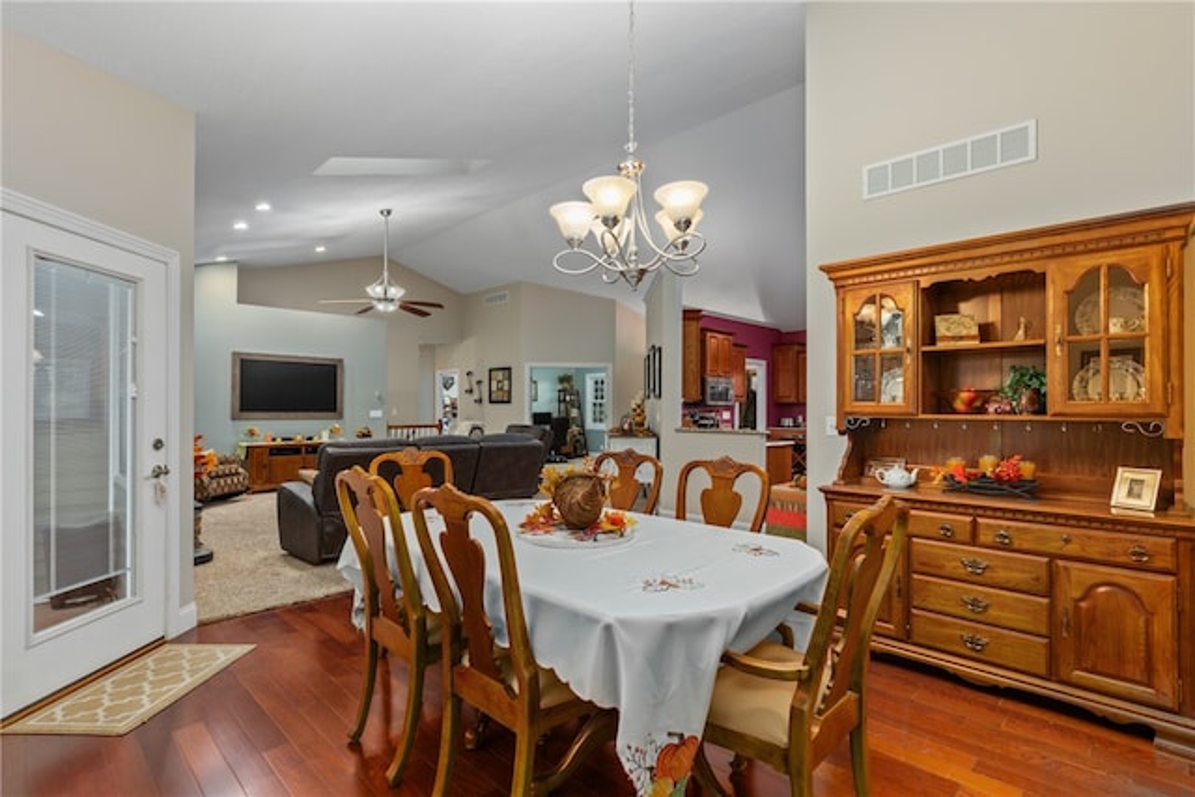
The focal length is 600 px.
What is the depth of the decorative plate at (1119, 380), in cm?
251.6
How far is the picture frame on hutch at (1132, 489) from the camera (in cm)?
244.7
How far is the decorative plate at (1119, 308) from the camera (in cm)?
251.2
